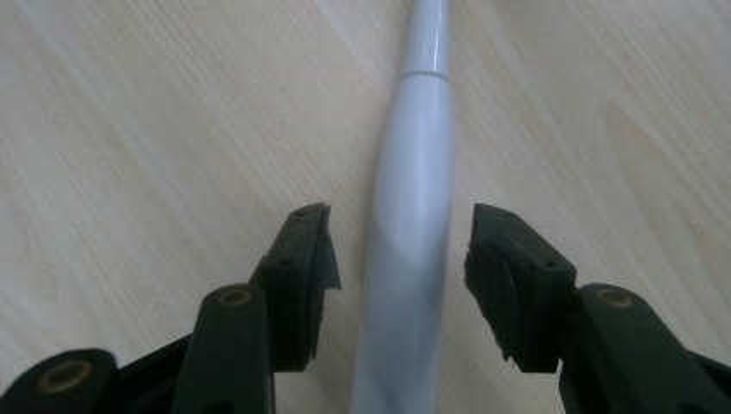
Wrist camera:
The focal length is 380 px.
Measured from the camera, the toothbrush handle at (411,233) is 11.3 centimetres away.
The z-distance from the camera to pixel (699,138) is 14.2 centimetres.
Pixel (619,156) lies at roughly 13.9 centimetres from the camera.
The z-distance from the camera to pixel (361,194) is 13.3 centimetres.
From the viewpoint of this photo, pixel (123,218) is 12.7 centimetres away.
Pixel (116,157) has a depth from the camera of 12.8 centimetres.
